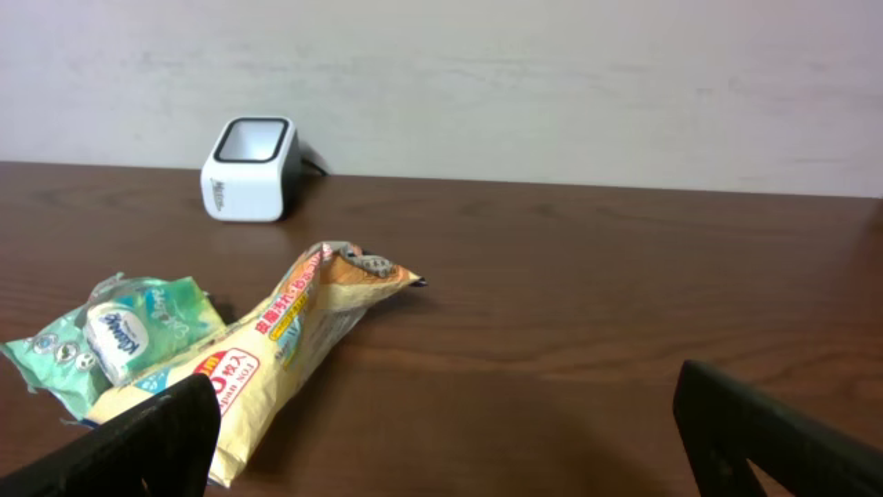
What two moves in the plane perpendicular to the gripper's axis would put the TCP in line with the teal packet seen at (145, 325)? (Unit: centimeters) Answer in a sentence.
To center the teal packet seen at (145, 325) on the tool axis, the gripper moves 19cm left and 9cm down.
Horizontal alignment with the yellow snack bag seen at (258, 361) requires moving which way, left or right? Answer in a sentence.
Compared with the jaws, the yellow snack bag seen at (258, 361) is off to the left.
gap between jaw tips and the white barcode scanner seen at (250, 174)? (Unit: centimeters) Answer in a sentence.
The gap between the jaw tips and the white barcode scanner seen at (250, 174) is about 44cm.
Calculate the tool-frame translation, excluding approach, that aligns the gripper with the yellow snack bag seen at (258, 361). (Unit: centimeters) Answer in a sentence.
In gripper coordinates, pointing the fingers straight at the yellow snack bag seen at (258, 361) calls for a shift of 9cm left and 8cm down.
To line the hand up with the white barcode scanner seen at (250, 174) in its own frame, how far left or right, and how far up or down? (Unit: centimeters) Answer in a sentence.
The sideways and vertical offset from the gripper's axis to the white barcode scanner seen at (250, 174) is 20cm left and 6cm down.
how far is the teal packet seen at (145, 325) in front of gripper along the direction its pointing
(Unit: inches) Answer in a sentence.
Projected onto the approach axis, the distance from the fingertips to the teal packet seen at (145, 325) comes to 7in.
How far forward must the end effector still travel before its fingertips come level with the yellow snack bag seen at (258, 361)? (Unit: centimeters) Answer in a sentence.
The remaining forward travel before the fingers are even with the yellow snack bag seen at (258, 361) is 11cm.
